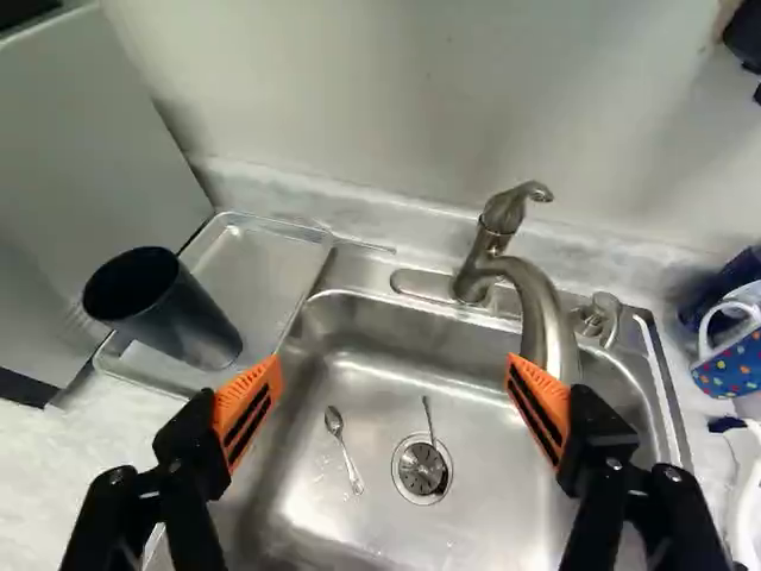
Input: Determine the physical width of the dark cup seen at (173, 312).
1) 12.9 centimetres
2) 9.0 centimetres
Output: 2
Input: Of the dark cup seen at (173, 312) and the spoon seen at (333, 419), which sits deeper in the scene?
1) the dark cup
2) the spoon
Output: 2
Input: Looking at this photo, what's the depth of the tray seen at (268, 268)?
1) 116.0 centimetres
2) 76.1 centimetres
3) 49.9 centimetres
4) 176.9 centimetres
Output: 3
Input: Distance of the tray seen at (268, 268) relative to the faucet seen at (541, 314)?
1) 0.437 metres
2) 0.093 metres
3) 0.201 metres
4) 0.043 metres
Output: 1
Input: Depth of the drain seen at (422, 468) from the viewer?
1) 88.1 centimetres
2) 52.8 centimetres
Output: 2
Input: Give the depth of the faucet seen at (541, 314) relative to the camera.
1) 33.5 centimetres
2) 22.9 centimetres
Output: 2
